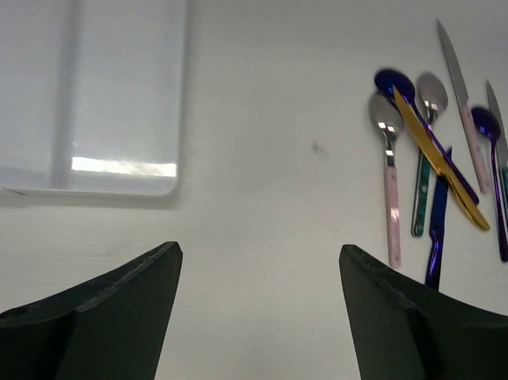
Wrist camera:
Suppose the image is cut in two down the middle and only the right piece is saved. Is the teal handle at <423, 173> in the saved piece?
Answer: yes
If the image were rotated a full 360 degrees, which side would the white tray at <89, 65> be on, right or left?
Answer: left
